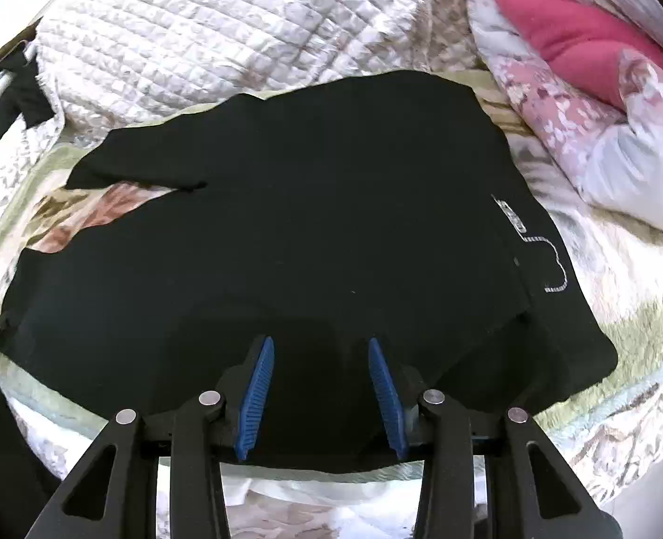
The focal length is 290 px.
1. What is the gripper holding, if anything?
Nothing
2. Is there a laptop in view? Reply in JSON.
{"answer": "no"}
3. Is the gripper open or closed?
It's open
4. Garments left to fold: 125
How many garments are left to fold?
125 garments
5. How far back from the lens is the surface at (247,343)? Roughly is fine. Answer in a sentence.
The range from the camera to the surface at (247,343) is 149 millimeters.
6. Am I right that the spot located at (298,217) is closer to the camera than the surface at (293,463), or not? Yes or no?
No.
